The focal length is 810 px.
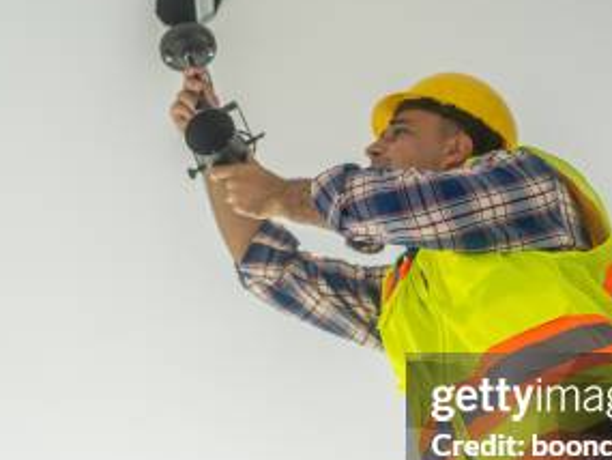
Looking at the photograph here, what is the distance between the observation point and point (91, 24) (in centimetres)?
132

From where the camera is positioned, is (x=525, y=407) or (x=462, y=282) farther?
(x=462, y=282)

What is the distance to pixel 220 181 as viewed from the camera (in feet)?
4.24

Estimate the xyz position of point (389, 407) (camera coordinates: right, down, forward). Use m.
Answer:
(0.22, 0.46, 2.06)

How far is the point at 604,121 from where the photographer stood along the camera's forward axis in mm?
1784

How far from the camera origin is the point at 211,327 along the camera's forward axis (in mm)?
1711

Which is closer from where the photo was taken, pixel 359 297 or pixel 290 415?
pixel 359 297

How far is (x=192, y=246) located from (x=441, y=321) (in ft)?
1.89

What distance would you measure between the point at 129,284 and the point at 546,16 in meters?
0.97

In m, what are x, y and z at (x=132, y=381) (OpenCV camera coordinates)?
(-0.37, 0.32, 1.70)

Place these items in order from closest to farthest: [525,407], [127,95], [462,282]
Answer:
[525,407] → [462,282] → [127,95]

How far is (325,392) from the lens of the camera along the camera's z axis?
1937 mm

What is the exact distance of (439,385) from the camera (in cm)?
122

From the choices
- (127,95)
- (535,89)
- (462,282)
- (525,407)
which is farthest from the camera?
(535,89)

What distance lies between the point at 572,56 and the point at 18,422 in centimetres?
136

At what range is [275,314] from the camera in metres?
1.76

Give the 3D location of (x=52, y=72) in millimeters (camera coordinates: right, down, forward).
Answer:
(-416, -258, 1328)

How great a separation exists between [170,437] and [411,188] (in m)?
0.98

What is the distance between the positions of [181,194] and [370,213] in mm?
531

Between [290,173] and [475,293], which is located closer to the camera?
[475,293]

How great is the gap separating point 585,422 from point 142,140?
0.89 m

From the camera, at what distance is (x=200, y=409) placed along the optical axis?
181 cm

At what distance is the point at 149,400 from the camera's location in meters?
1.74
